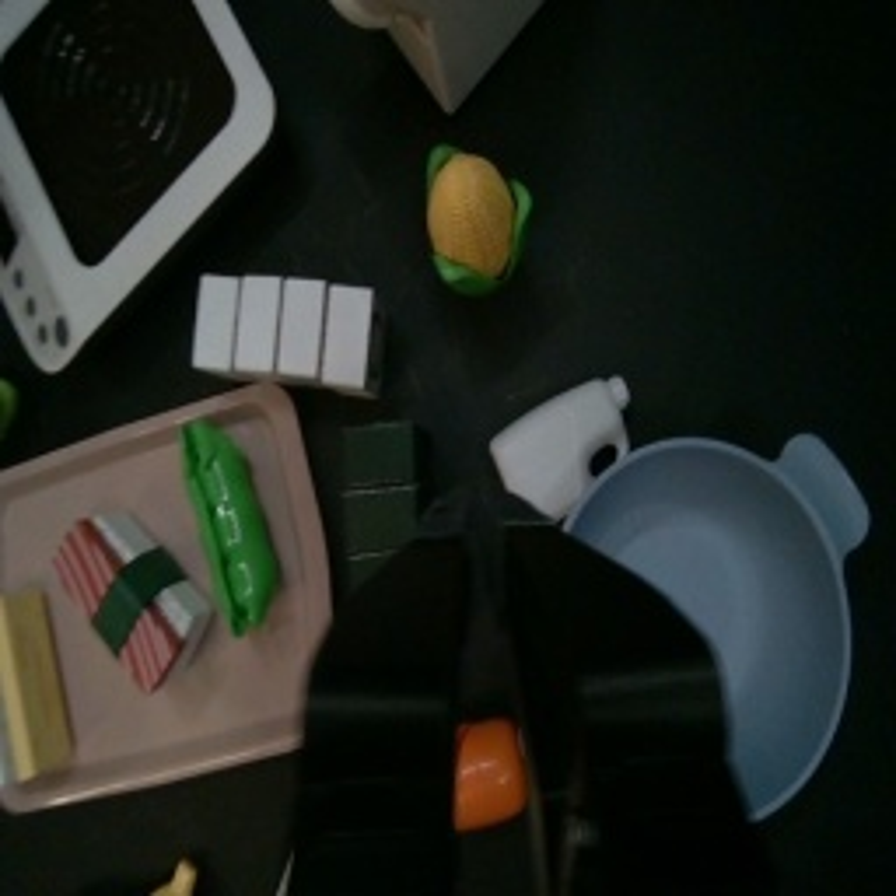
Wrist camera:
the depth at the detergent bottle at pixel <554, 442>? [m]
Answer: 0.260 meters
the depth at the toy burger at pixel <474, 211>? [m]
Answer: 0.224 meters
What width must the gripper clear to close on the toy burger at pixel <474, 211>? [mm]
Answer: 43 millimeters
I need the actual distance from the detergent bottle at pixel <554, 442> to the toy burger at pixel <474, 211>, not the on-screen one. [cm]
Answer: 8.9 centimeters
